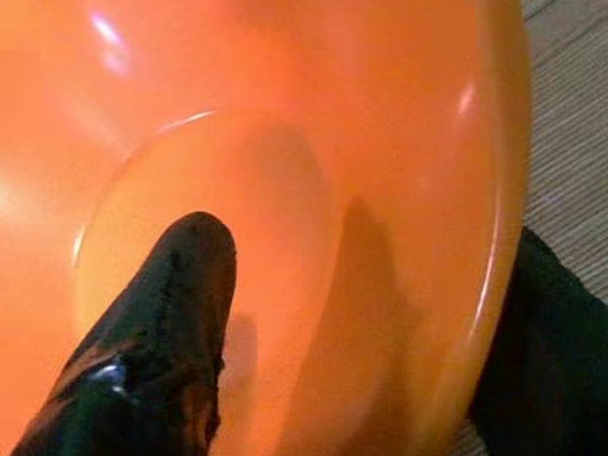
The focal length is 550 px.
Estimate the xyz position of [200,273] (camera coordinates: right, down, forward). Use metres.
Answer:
(-0.015, 0.006, 0.079)

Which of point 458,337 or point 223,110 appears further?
point 223,110

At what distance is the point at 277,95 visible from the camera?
0.487ft

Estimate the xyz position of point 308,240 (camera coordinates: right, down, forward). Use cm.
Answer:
(0.1, 0.3, 13.1)

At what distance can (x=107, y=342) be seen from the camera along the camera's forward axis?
0.065 m

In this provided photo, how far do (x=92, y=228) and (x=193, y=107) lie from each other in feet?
0.167

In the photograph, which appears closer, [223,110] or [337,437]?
[337,437]

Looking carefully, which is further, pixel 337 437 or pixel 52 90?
pixel 52 90

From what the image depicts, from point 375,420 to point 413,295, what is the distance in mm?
16

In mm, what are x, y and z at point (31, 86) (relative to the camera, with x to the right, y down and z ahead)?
(-89, -46, 176)

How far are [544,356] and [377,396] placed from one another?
0.021m

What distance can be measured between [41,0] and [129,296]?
0.464ft

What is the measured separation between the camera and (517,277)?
68 mm

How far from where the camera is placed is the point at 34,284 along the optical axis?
17.3 cm

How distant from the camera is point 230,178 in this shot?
153mm

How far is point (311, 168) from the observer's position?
5.44 inches

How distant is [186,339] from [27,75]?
0.146 m

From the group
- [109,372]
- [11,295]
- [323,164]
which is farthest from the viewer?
[11,295]

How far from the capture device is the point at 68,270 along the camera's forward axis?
17.5 centimetres

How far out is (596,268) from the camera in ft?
0.351

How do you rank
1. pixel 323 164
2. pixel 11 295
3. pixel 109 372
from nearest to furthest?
1. pixel 109 372
2. pixel 323 164
3. pixel 11 295

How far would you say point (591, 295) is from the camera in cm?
6.8

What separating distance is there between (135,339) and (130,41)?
0.430 feet
